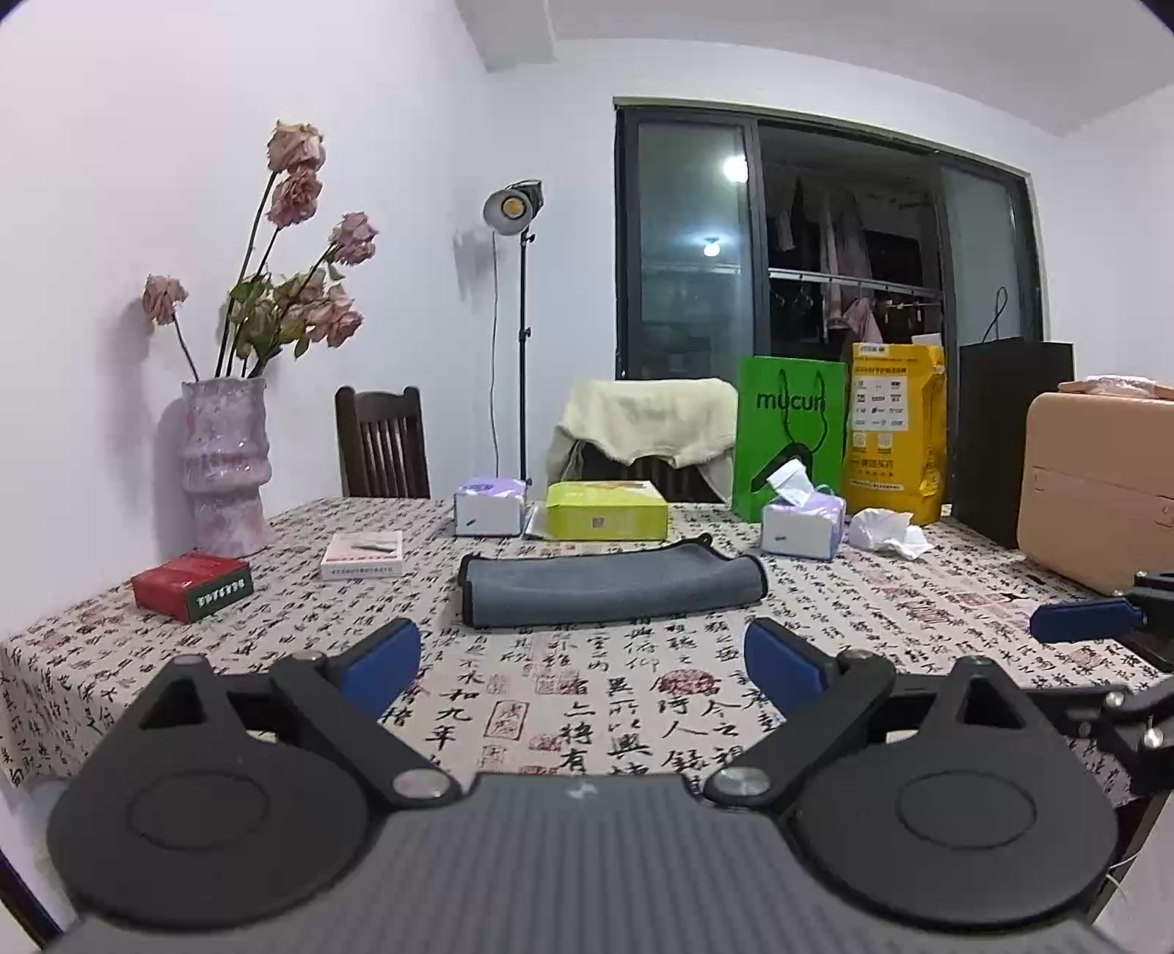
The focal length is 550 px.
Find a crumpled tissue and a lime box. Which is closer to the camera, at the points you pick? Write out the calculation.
Crumpled tissue: pixel (888, 532), depth ≈ 66.3 cm
Lime box: pixel (608, 509), depth ≈ 75.1 cm
Compare the depths: 66.3 < 75.1
Closer to the camera: crumpled tissue
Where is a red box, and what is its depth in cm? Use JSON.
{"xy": [193, 584], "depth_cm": 42.9}
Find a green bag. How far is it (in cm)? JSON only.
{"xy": [789, 437], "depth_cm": 84.2}
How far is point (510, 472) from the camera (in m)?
2.10
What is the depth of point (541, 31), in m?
1.75
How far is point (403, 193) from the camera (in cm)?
135.6
